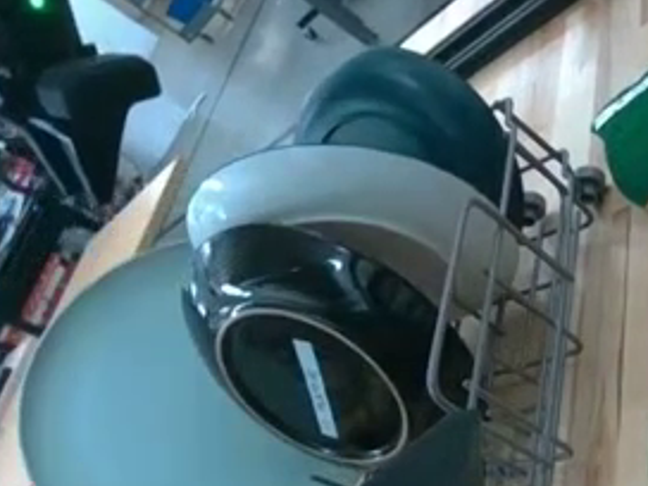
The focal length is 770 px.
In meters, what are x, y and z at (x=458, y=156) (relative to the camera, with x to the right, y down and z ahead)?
(0.084, -0.054, 0.480)

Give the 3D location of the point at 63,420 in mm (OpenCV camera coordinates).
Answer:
(-186, 132, 611)

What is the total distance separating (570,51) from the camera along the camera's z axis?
2.210 feet

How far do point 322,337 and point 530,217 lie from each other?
0.20 m

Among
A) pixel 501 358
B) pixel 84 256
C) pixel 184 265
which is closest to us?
pixel 501 358

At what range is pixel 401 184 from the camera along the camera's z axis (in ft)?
1.45

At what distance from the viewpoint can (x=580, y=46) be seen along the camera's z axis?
0.66 m

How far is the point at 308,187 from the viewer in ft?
1.52

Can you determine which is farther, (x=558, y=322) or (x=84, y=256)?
(x=84, y=256)

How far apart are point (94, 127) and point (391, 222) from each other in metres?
0.22

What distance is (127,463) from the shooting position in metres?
0.59

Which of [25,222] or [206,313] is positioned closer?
[206,313]

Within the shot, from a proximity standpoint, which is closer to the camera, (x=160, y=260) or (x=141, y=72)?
(x=141, y=72)

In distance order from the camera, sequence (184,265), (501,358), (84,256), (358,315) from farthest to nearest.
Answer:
(84,256) → (184,265) → (501,358) → (358,315)

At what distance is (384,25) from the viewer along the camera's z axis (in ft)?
12.02

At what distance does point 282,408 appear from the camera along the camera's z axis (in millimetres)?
519

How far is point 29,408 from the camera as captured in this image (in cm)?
61.4

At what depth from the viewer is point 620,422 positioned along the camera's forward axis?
417mm

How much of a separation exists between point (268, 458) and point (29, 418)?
0.575 ft

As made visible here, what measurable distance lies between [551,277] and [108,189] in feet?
1.02

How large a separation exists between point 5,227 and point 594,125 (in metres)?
2.88

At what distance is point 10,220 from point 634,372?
2.98 metres

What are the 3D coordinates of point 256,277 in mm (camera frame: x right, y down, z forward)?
(-37, 21, 476)
